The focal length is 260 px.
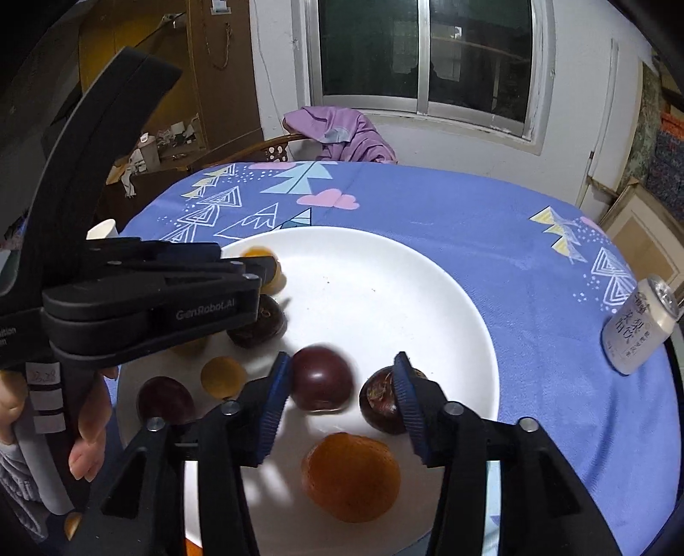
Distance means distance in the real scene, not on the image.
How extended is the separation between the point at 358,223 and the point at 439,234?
0.310 feet

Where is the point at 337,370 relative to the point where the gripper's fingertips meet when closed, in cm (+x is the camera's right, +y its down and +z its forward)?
(-0.4, 0.5, 0.7)

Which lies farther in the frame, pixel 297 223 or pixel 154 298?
pixel 297 223

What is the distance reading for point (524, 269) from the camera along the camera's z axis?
0.782ft

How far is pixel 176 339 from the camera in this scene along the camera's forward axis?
72 mm

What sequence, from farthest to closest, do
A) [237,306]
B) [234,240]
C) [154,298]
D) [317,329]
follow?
[234,240] → [317,329] → [237,306] → [154,298]

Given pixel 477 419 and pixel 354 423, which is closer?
pixel 477 419

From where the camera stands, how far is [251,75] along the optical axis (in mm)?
895

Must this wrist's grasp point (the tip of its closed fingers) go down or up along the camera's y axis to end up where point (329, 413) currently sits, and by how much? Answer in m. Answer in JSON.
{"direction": "down", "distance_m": 0.038}

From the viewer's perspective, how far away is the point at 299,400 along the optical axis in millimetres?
135

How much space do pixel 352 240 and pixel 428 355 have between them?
117mm

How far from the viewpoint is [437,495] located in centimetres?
9.4

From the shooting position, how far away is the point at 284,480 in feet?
0.39

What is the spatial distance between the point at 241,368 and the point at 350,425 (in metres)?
0.08

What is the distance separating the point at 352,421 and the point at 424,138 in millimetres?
1209

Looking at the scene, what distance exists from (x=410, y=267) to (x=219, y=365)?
0.513ft

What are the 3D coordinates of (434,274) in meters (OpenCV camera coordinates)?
(0.068, -0.013, 0.190)

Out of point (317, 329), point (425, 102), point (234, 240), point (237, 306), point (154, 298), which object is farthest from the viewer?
point (425, 102)

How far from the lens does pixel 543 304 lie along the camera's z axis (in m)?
0.21

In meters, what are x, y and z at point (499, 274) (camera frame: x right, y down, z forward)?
(0.158, -0.017, 0.234)

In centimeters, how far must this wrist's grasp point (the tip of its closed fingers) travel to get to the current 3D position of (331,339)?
5.9

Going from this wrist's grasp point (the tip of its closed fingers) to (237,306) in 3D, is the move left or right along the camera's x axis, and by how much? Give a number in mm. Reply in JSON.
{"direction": "left", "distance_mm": 42}

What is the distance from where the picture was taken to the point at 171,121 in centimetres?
109.4

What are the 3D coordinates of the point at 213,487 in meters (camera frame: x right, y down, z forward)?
(-0.031, 0.046, 0.043)

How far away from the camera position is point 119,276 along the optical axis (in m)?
0.05

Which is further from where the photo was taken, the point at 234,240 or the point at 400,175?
the point at 400,175

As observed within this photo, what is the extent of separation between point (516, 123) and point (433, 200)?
1.10 metres
